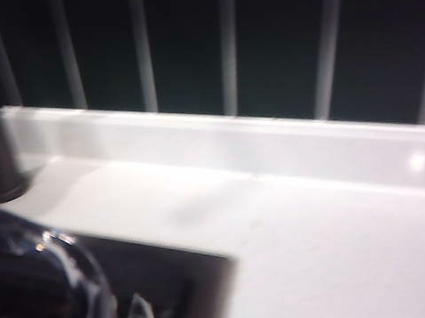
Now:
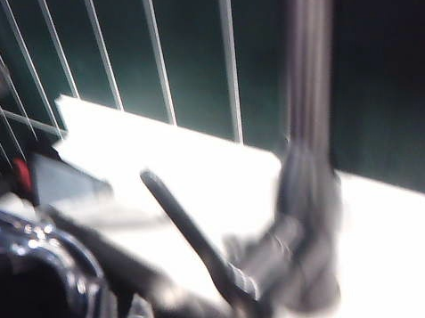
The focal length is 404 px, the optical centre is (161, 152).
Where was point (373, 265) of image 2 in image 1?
[61, 165]
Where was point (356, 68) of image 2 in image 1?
[7, 15]
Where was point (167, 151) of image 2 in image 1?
out of view
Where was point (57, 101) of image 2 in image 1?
out of view
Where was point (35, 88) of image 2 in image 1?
out of view
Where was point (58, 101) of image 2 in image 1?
out of view
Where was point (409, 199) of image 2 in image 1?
[69, 109]
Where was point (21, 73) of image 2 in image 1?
out of view
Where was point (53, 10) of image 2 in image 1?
out of view
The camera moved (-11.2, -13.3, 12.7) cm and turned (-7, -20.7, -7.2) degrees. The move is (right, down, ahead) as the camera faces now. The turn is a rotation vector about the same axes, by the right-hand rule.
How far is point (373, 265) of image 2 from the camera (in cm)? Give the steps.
Match in image 1: (61, 165)
Lens distortion: small
Corrected for the turn = (61, 165) rotated by (7, 20.7, 7.2) degrees = (211, 112)
Parallax in x = 211 - 373 = -162 px
Pixels from centre = 211 - 161 = 50 px
Depth = (focal length × move right - pixels from centre × move ahead) / parallax = (404 × (-11.2) - 50 × 12.7) / (-162) = (-4524.8 - 635) / (-162) = -5159.8 / (-162) = 31.9 cm
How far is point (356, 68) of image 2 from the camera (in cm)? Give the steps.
Match in image 1: (7, 15)
Lens distortion: small
Corrected for the turn = (7, 15) rotated by (7, 20.7, 7.2) degrees = (177, -42)
Parallax in x = 177 - 356 = -179 px
Pixels from centre = 177 - 161 = 16 px
Depth = (focal length × move right - pixels from centre × move ahead) / parallax = (404 × (-11.2) - 16 × 12.7) / (-179) = (-4524.8 - 203.2) / (-179) = -4728 / (-179) = 26.4 cm
